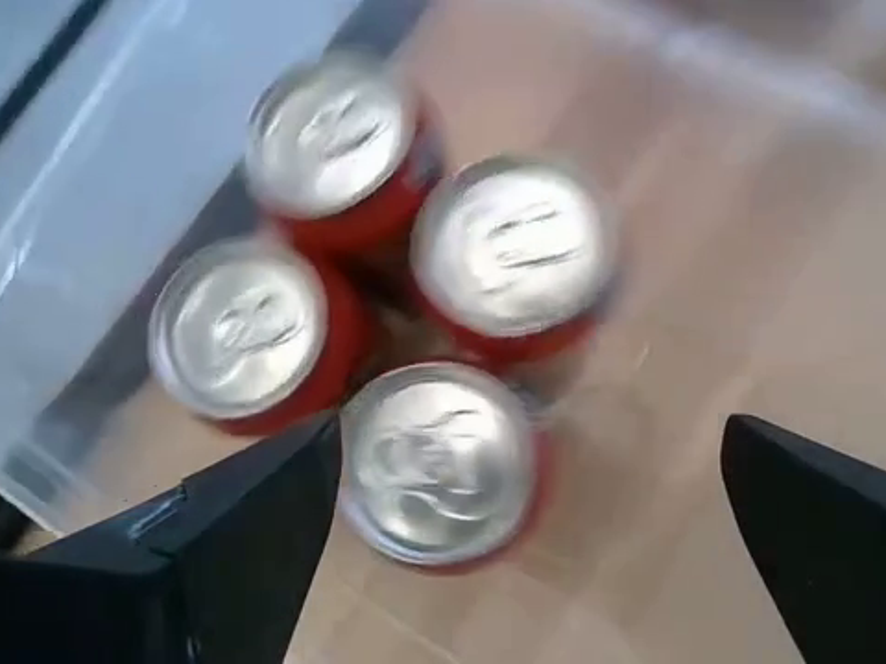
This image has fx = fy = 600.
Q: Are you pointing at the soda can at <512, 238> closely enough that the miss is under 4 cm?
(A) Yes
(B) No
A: (A)
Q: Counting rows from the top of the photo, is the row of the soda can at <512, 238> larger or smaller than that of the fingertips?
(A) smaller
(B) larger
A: (A)
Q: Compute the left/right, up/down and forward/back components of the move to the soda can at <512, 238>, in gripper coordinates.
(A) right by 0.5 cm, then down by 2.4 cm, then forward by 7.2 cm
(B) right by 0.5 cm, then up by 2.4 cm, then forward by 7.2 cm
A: (B)
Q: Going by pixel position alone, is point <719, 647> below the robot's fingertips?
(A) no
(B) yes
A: (B)
